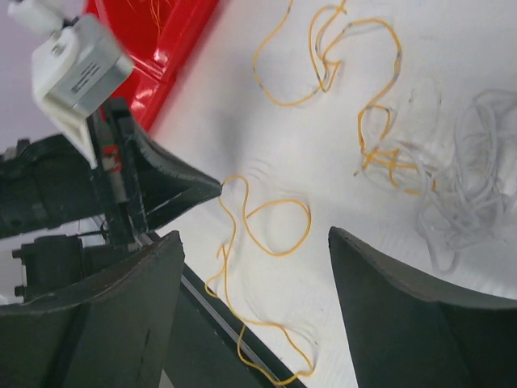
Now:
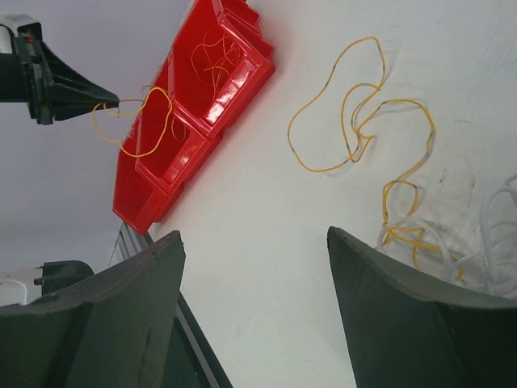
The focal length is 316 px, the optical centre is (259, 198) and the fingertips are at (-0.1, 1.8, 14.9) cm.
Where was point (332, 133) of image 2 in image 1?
[298, 63]
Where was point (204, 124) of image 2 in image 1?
[154, 65]
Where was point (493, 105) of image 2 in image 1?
[457, 18]
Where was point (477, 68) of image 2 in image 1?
out of view
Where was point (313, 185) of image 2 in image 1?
[285, 120]
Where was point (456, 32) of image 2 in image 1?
out of view
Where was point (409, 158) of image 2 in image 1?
[378, 81]
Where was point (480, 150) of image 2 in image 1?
[445, 66]
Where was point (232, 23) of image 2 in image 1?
out of view
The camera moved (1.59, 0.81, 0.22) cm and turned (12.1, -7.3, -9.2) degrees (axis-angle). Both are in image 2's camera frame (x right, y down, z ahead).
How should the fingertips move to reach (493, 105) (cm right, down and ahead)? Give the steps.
In image 1: (457, 18)
Lens distortion: small
With the camera's turn undone = (457, 18) rotated by (-12.1, 7.3, 9.2) degrees = (520, 121)
Disparity in x = 520 - 493 = 27 px
Pixels from centre = 520 - 259 = 261 px
Depth = (focal length * move right - pixels from centre * move ahead) / disparity = (316 * 1.59 - 261 * 0.22) / 27 = (502.44 - 57.42) / 27 = 445.02 / 27 = 16.5 cm
Right of the camera: about 12.4 cm
Down from the camera: about -4.9 cm
Offset = (right, down, depth) - fingertips = (12.4, -4.9, 16.5) - (-0.1, 1.8, 14.9) = (12.5, -6.7, 1.6) cm
Would the fingertips close on that exact spot? no
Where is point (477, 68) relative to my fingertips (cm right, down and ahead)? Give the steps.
In image 1: out of view, so can't triangulate
Depth by eye: about 18.2 cm
Right of the camera: about 12.7 cm
Down from the camera: about -7.6 cm
Offset = (right, down, depth) - fingertips = (12.7, -7.6, 18.2) - (-0.1, 1.8, 14.9) = (12.8, -9.4, 3.3) cm
Would the fingertips close on that exact spot? no
